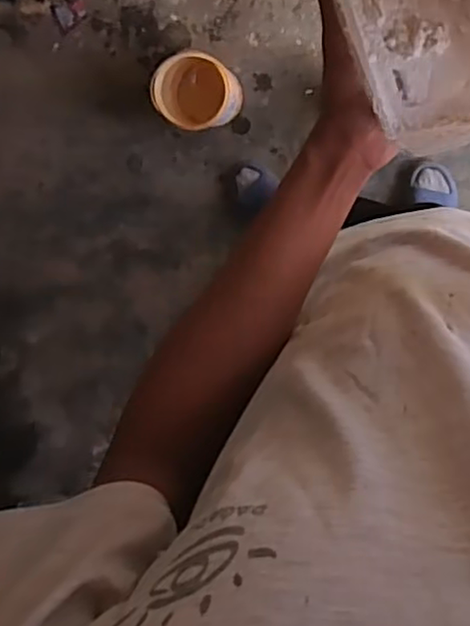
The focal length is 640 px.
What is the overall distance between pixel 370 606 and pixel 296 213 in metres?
0.262

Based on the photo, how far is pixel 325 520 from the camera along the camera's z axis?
0.850 feet

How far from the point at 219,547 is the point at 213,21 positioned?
4.525 feet

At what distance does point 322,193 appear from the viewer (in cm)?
42.4

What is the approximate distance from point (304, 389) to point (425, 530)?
12.7cm

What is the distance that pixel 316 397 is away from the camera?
35.0cm

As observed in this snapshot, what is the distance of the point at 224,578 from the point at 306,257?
0.233 metres

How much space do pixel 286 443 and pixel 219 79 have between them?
3.727ft

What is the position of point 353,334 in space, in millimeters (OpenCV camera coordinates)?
(75, 12, 390)

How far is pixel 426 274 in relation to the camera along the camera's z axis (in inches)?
16.41

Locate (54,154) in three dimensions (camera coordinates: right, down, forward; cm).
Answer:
(-41.0, -38.7, 158.2)

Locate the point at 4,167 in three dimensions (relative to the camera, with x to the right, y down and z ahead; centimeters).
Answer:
(-53.0, -36.0, 162.7)

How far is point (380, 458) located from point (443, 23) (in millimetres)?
291

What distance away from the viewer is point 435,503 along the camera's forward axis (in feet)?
0.858

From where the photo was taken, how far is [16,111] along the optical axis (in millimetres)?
1594

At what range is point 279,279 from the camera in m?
0.431

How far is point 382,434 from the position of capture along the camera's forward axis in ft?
1.011

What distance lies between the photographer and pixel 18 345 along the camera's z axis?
1.755 metres
